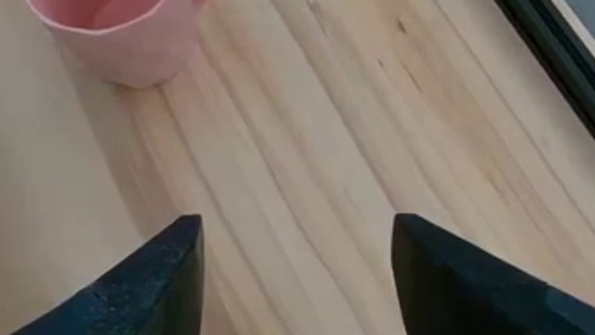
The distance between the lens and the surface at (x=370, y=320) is 0.34 m.
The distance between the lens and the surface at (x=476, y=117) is 0.37 m.
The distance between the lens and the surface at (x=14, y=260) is 0.33 m.
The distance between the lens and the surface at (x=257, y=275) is 0.34 m.
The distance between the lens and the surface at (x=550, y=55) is 0.38 m.
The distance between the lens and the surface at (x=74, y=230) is 0.34 m.
